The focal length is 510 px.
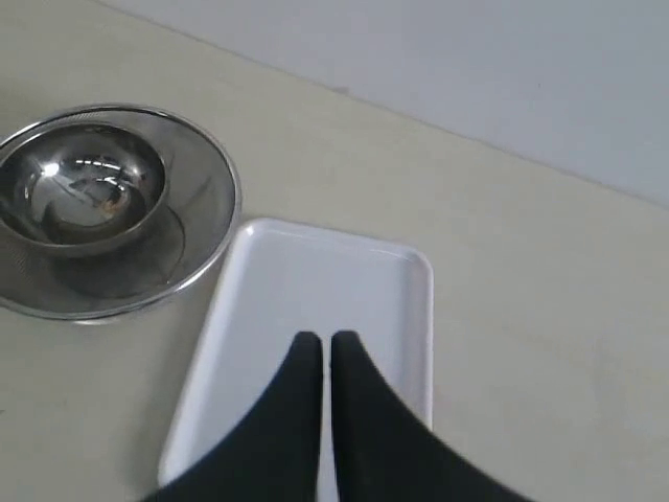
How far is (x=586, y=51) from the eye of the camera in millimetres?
499

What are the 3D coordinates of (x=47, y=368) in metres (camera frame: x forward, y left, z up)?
(0.414, 0.227, -0.110)

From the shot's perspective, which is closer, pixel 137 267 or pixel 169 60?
pixel 137 267

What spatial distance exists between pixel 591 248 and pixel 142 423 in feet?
1.559

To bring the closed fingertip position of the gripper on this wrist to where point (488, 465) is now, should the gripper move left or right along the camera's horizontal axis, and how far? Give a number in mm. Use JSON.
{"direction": "right", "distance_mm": 125}

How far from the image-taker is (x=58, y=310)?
38.0 cm

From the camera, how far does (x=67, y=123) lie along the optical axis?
481 mm

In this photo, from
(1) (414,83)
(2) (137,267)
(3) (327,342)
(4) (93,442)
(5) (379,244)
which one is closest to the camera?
(3) (327,342)

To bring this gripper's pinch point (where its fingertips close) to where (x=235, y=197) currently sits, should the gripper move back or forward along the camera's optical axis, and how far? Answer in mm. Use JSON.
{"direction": "forward", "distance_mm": 337}

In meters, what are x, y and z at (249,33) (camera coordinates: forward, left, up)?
(0.640, 0.103, 0.243)

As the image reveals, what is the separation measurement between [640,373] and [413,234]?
24.5cm

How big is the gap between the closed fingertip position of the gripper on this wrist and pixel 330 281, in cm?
37.6

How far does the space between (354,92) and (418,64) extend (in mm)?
97

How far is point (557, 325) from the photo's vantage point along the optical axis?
501mm

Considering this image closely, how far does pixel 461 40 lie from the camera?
53.9 cm

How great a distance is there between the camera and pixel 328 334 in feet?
1.519

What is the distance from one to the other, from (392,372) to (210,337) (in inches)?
6.32

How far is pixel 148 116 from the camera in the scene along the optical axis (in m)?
0.498

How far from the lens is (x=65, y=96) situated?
1.944 ft

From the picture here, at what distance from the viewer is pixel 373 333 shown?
0.470m

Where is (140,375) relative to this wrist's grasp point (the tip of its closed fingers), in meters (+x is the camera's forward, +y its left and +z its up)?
(0.300, 0.155, -0.086)

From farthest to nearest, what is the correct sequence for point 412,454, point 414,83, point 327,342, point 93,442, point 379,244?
point 414,83 → point 379,244 → point 93,442 → point 327,342 → point 412,454

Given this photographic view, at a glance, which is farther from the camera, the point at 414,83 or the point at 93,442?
the point at 414,83

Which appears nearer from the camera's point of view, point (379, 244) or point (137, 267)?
point (137, 267)

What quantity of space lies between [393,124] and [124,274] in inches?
14.34

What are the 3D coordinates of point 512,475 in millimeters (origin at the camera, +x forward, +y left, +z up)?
(412, -143, -194)

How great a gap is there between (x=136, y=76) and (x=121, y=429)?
0.418m
